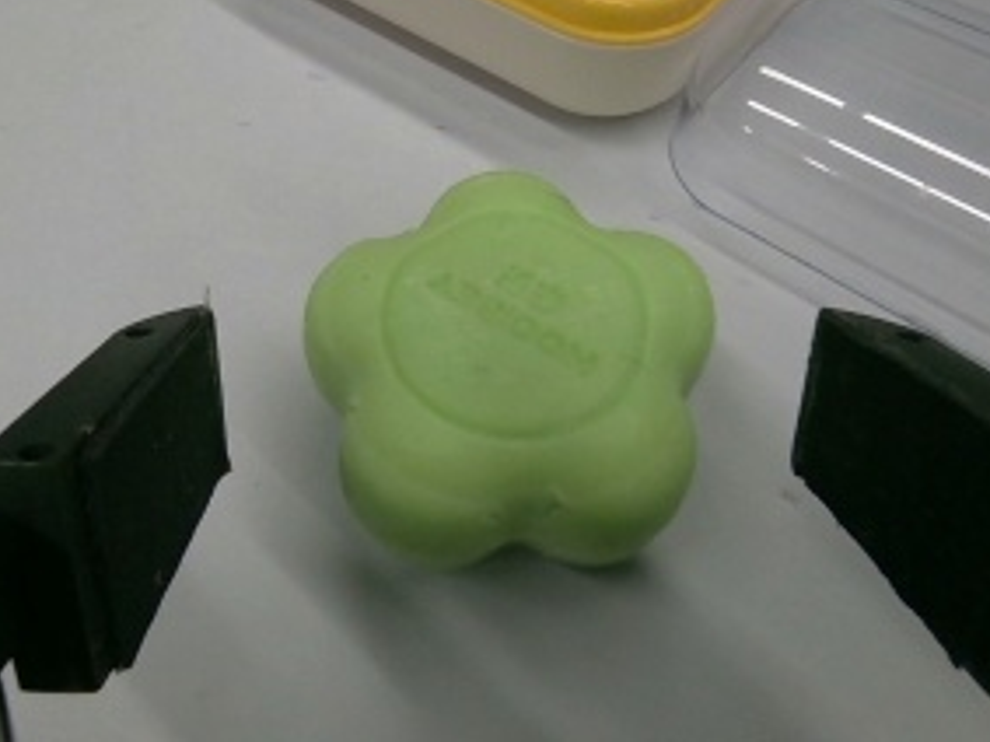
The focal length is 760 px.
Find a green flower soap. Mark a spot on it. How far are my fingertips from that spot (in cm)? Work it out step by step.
Where the fingertips would meet: pixel (503, 366), depth ≈ 11.2 cm
Green flower soap: pixel (508, 365), depth ≈ 10.5 cm
Forward = object depth - fingertip depth = 10.5 - 11.2 = -0.7 cm
Right of the fingertips ≈ 0.0 cm
Down from the fingertips ≈ 0.0 cm
Distance = √(forward² + right² + down²) = √((-0.7)² + 0.0² + 0.0²) = 0.7 cm
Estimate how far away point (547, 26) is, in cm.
15.3
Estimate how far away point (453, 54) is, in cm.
19.1
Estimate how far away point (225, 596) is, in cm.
12.4
